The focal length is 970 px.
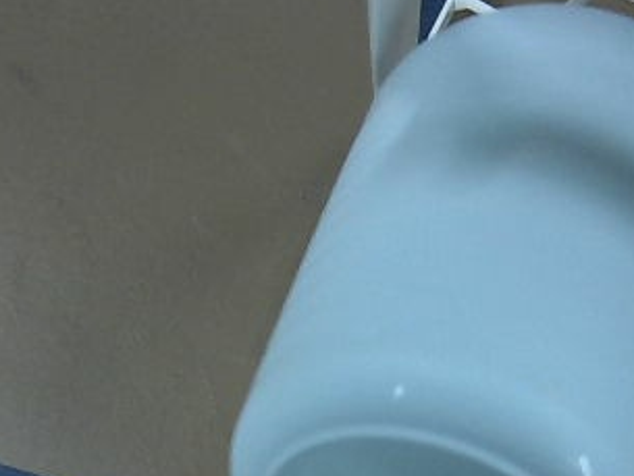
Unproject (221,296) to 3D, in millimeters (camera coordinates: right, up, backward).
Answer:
(-27, -17, -277)

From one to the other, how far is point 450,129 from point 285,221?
14.2cm

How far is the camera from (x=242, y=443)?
130mm

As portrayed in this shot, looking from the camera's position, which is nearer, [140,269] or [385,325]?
[385,325]

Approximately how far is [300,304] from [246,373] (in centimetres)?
13.9

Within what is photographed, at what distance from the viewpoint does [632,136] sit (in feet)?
0.41

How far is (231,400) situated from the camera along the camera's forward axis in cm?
27.4

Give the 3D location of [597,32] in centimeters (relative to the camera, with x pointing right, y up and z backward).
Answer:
(3.8, 2.8, -13.1)

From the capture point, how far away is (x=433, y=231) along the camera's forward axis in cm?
13.0

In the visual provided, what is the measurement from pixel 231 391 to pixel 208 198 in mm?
55

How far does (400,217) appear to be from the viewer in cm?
13.5

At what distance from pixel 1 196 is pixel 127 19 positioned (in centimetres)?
6.2

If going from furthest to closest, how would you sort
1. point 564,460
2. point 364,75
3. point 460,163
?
1. point 364,75
2. point 460,163
3. point 564,460

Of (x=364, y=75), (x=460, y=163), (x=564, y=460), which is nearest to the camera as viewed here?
(x=564, y=460)

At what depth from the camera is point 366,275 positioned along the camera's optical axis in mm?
131

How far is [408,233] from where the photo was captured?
0.432 feet

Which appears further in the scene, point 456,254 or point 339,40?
point 339,40

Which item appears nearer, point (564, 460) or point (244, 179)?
point (564, 460)

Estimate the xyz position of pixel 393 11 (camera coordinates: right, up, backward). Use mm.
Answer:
(22, 64, -281)

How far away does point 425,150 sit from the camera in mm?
140

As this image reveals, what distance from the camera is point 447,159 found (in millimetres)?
136

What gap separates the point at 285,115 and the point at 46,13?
75mm
